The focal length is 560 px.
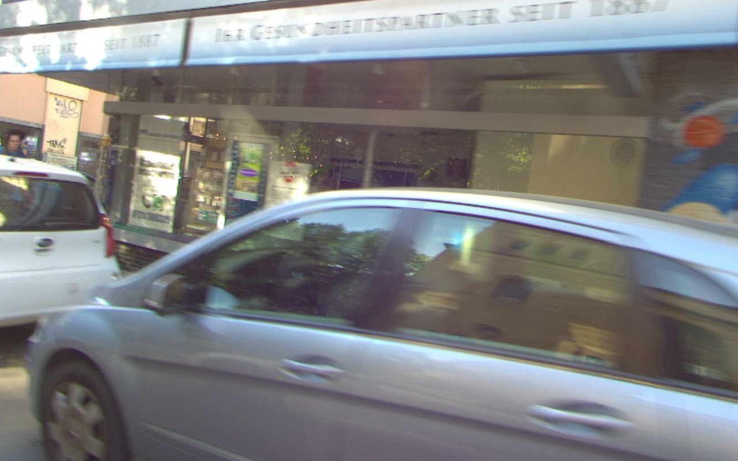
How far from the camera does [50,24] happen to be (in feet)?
21.8

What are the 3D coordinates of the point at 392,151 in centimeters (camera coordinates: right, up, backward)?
(53, 169, -1238)

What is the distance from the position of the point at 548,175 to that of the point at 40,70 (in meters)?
6.02

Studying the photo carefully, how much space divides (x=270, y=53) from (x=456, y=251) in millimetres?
3303

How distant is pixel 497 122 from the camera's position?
5120 millimetres

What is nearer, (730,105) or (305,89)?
(730,105)

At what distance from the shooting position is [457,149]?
11.0 meters

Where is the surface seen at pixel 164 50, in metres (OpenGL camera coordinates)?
(-2.02, 1.72, -5.54)

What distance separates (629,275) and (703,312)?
1.25ft

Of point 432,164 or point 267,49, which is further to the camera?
point 432,164

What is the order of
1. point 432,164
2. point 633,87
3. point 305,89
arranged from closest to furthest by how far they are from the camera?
1. point 633,87
2. point 305,89
3. point 432,164

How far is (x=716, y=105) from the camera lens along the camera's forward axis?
439cm

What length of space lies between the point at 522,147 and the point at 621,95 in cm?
145

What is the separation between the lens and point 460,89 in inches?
272

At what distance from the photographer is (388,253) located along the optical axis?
6.47 feet

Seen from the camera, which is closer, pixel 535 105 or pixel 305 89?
pixel 535 105

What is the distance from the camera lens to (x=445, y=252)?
216 cm

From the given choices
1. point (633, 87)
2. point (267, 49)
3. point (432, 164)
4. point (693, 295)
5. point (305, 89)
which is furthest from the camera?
point (432, 164)

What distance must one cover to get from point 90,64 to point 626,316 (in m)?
5.95

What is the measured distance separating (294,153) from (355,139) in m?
6.05

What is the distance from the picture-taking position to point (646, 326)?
2803 millimetres

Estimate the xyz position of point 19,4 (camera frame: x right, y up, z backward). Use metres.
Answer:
(-4.38, 2.73, -7.04)

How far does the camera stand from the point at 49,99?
69.2 feet
